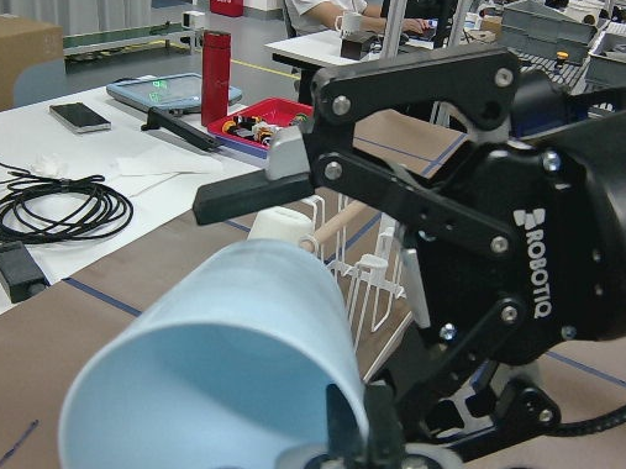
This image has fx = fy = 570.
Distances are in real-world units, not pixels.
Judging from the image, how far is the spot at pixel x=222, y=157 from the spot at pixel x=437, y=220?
About 1.092 m
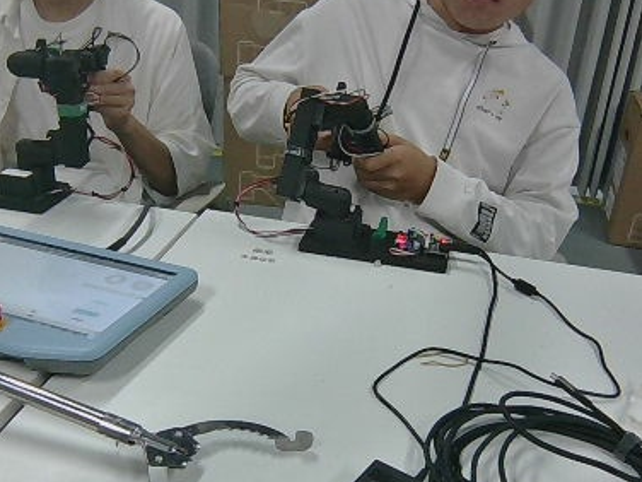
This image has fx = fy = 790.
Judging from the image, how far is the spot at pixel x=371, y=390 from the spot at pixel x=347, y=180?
About 0.498 m
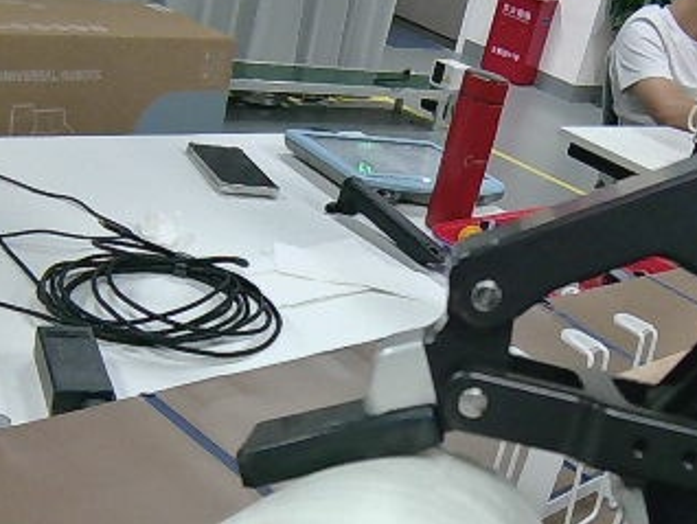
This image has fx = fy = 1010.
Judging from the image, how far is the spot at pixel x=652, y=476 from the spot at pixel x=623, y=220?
About 0.045 m
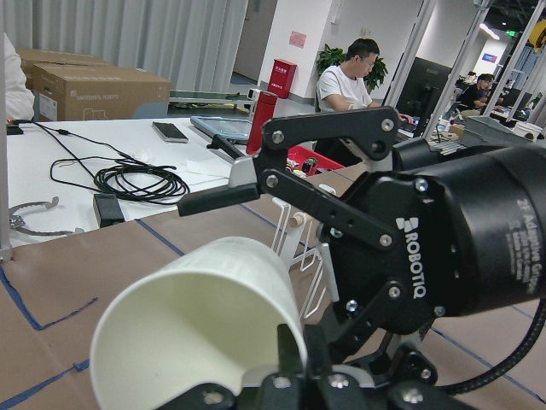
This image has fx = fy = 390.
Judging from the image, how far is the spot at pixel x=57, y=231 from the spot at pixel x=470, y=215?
About 0.765 m
